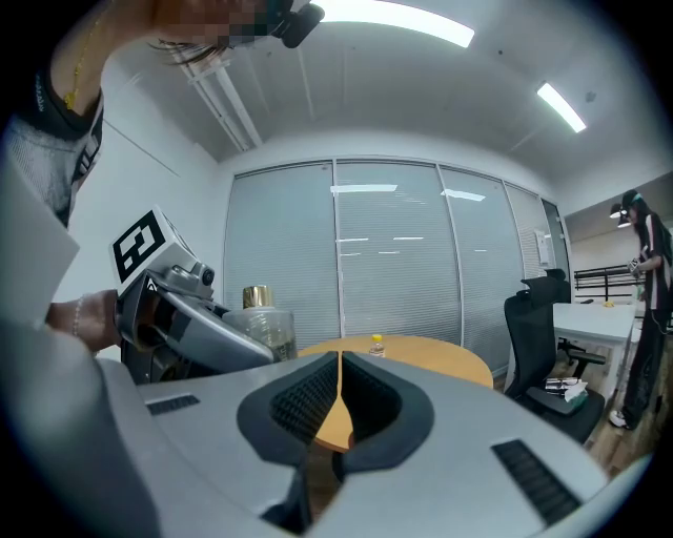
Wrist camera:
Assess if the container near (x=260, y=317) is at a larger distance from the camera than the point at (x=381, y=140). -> no
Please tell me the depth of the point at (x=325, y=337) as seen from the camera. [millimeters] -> 1230
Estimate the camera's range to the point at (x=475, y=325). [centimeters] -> 120.2
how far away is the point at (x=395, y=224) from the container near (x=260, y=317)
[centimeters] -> 139.6
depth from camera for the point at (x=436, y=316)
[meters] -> 1.231
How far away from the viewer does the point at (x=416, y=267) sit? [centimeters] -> 127.6
